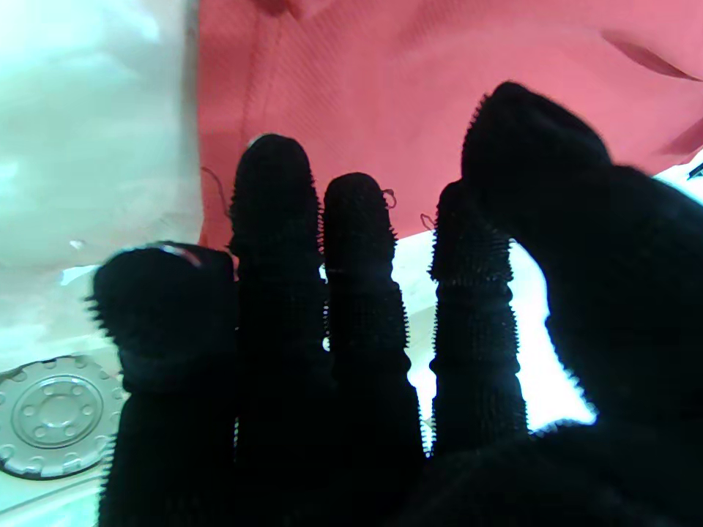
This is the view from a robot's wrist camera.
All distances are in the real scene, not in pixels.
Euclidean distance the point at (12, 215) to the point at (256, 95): 3.3 inches
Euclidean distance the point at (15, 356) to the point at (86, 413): 1.6 inches
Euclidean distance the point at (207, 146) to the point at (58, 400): 6.0 inches
